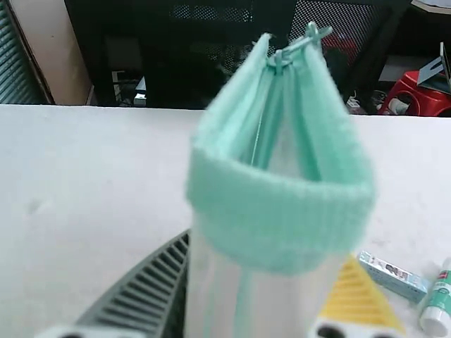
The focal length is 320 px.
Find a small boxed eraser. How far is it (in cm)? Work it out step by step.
Location: (391, 277)
Edges: (385, 287), (396, 266)
Size in pixels = √((396 − 385)² + (287 − 266)²) = 24 px
True size ≈ 2.0 cm
Distance = focal length × true size / size in pixels = 320 × 2.0 / 24 = 26.7 cm
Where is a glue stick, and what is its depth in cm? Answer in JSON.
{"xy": [437, 305], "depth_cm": 25.0}
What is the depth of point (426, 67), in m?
1.474
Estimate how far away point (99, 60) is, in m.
1.300
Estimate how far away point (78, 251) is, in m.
0.278
